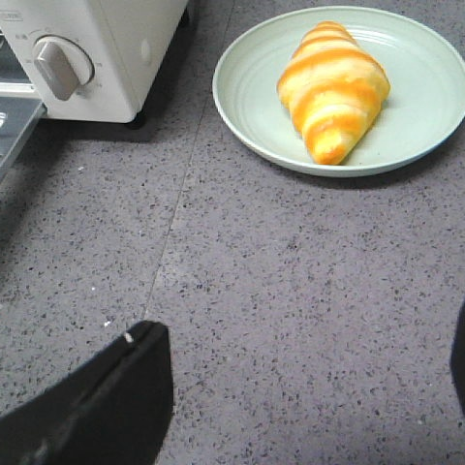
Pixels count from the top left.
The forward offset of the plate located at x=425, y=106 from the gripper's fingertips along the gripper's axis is 28.9 cm.
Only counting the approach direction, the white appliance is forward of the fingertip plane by 21.7 cm.
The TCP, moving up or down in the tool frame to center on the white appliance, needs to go 5.9 cm up.
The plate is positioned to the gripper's right.
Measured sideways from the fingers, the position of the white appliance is 14.0 cm to the left.
